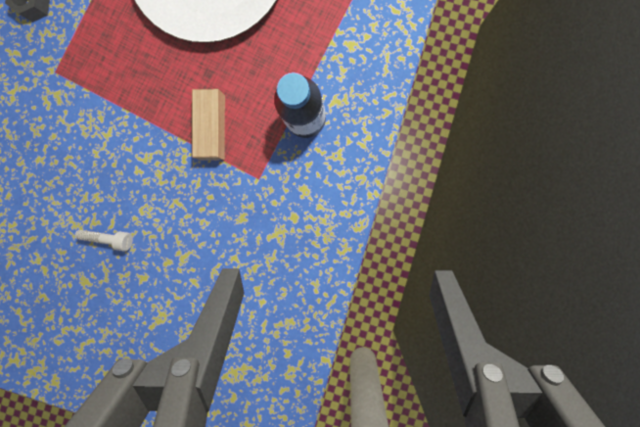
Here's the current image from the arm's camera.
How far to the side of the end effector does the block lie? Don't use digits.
left: fifteen centimetres
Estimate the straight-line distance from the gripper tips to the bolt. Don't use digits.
thirty-nine centimetres
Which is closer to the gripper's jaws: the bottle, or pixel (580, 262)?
the bottle
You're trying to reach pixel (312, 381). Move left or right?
left
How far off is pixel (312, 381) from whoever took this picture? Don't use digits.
forty-three centimetres
